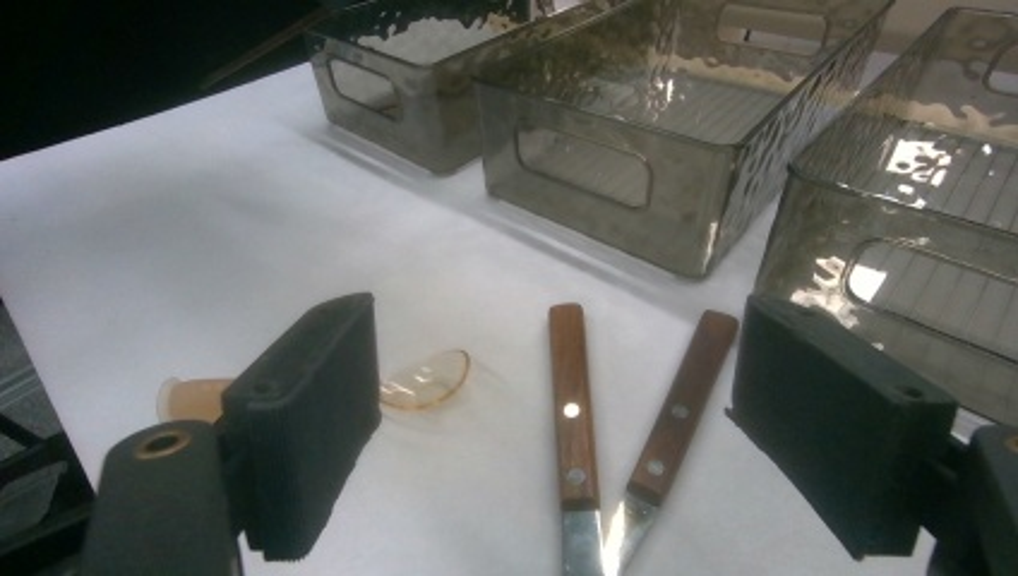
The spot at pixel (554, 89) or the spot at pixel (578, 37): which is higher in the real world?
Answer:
The spot at pixel (578, 37).
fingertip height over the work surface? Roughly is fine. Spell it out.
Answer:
Ten centimetres.
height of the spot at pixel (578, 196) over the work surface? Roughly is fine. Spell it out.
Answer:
Three centimetres.
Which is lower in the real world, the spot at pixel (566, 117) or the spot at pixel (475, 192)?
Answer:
The spot at pixel (475, 192).
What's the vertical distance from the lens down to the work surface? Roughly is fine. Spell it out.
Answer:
Nineteen centimetres.
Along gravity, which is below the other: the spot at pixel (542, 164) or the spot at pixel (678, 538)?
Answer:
The spot at pixel (678, 538).
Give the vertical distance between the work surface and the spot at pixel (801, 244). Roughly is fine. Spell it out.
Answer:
Five centimetres.
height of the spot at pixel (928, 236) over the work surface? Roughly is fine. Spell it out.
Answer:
Seven centimetres.
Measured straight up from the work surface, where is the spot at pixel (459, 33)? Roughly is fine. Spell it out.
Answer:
Three centimetres.
